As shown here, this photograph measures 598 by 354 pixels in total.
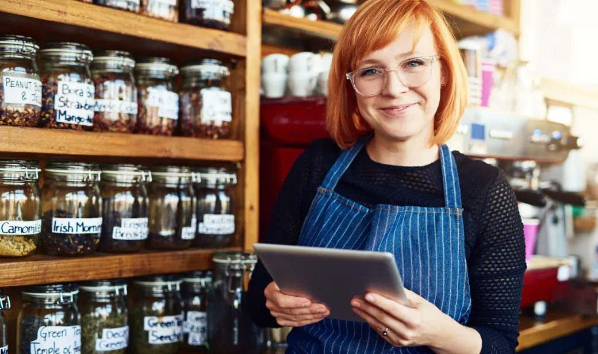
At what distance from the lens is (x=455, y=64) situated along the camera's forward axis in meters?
1.18

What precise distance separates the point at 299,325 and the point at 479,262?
37 centimetres

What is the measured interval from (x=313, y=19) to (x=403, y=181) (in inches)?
32.1

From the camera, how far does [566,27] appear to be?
10.6 ft

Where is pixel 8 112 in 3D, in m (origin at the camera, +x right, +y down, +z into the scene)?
(-0.59, -0.13, 1.20)

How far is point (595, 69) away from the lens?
127 inches

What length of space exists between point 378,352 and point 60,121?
32.4 inches

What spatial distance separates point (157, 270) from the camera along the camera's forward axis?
1.41 meters

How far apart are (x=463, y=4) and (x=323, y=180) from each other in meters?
1.34

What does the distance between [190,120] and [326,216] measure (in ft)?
1.61

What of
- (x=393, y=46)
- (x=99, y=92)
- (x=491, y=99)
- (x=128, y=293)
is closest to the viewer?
(x=393, y=46)

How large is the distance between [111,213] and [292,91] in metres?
0.65

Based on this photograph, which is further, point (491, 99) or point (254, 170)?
point (491, 99)

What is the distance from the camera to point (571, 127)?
2951mm

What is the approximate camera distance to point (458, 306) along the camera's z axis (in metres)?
1.11

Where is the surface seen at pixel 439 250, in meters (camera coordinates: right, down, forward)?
(0.27, 0.14, 1.13)

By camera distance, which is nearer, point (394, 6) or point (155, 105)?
point (394, 6)

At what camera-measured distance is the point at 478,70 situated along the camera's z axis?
1.81 meters

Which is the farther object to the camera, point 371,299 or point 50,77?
point 50,77

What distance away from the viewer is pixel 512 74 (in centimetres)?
221

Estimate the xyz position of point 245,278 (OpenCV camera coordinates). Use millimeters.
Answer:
(-138, 261, 1508)

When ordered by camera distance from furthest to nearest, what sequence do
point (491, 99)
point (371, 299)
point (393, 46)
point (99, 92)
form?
point (491, 99) > point (99, 92) > point (393, 46) > point (371, 299)

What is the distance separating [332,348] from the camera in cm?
116
